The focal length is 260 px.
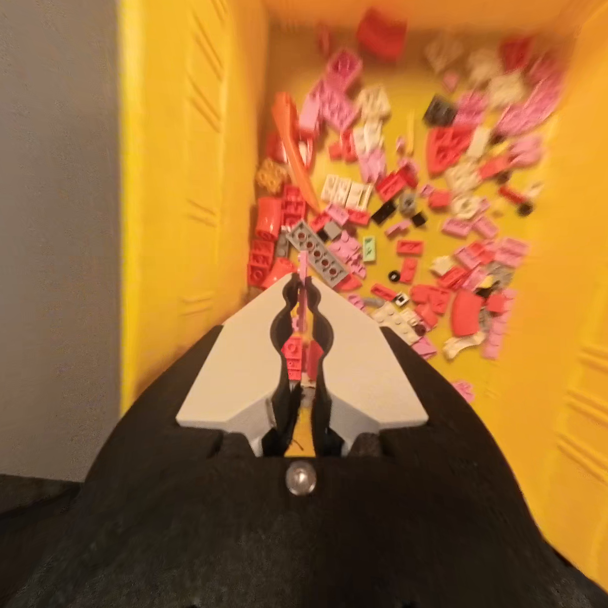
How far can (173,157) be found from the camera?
0.103 m

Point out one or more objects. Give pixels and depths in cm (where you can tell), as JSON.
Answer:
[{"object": "thin pink brick", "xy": [303, 279]}, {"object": "yellow bin", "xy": [197, 164], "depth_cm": 11.7}]

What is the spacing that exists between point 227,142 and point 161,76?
0.047 m

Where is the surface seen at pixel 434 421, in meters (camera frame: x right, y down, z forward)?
(0.033, 0.030, 0.065)

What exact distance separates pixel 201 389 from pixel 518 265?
19.9cm

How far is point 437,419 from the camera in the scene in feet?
0.213

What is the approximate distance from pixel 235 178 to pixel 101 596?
6.41 inches

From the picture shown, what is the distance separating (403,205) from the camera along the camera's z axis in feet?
0.539

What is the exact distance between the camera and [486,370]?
17.9 cm

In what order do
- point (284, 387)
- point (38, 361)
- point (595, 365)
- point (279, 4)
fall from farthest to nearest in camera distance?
1. point (38, 361)
2. point (279, 4)
3. point (595, 365)
4. point (284, 387)

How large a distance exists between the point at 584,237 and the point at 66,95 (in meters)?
0.350

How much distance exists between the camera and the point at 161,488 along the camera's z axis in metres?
0.049

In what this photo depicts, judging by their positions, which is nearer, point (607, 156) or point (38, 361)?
point (607, 156)

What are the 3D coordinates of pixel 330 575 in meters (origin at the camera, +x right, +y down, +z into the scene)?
(0.004, 0.042, 0.039)

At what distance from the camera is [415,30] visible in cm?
15.5

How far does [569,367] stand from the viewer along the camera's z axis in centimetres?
13.0

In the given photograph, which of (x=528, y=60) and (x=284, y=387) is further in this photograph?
(x=528, y=60)

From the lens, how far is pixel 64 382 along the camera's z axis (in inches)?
8.91
